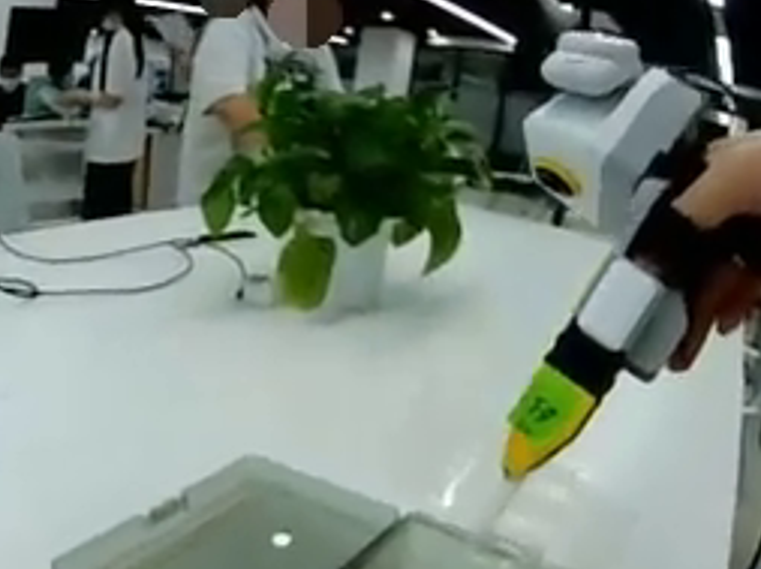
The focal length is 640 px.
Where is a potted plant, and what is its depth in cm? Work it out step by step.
Position in the image: (359, 176)
Opposite edges: (289, 303), (395, 97)
Size in the image = √((395 − 289)² + (303 − 97)²) = 232 px
Actual size ≈ 27.2 cm
Distance = focal length × actual size / size in the image = 640 × 27.2 / 232 = 75.0 cm
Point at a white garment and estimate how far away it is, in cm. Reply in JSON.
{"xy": [118, 130], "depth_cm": 230.2}
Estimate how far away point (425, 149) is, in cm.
70.1
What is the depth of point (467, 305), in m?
0.92
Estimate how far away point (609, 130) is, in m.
0.24
